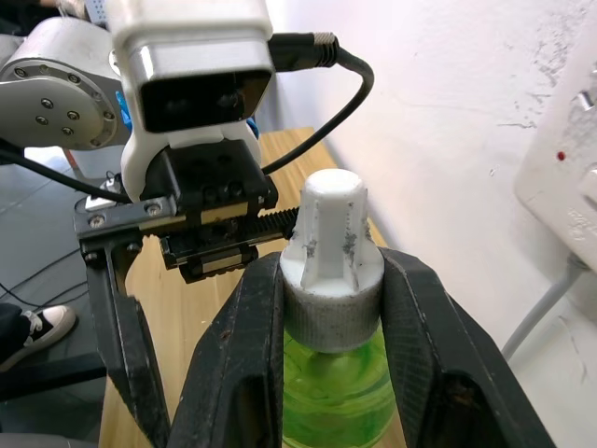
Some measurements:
lens-to-white cap seen at (330, 246) distance - 81 millimeters.
farthest of the spot at pixel (568, 200) and the spot at pixel (481, 46) - The spot at pixel (481, 46).
3D distance between the white cap seen at (330, 246) and the spot at pixel (568, 200) - 138 millimeters.
the spot at pixel (316, 404) ↔ the spot at pixel (244, 55) distance - 97 millimeters.
measured distance the spot at pixel (254, 306) to the spot at pixel (334, 407) - 49 millimeters.
more distant of the spot at pixel (316, 404) / the spot at pixel (318, 259) - The spot at pixel (316, 404).
